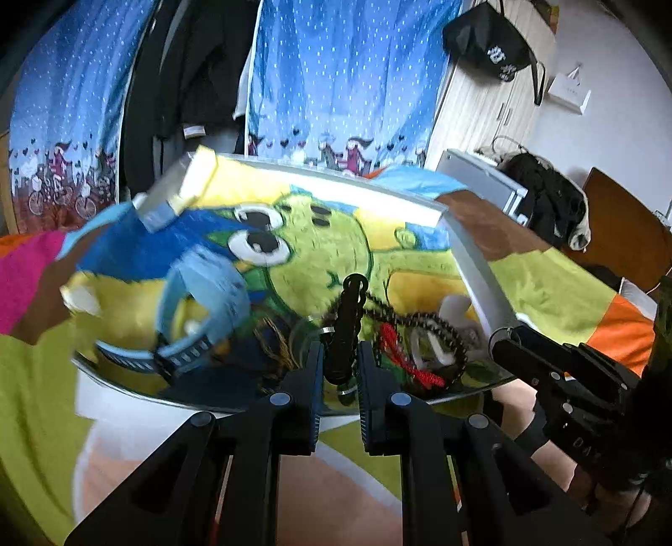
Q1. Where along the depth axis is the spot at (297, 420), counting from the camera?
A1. 2.8 inches or so.

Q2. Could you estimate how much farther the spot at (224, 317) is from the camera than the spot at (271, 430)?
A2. About 2.5 inches further away.

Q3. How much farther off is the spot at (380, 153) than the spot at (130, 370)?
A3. By about 25.8 inches.

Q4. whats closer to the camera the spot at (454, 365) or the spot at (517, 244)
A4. Going with the spot at (454, 365).

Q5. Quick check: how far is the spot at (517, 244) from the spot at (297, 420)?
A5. Best guess: 19.6 inches.

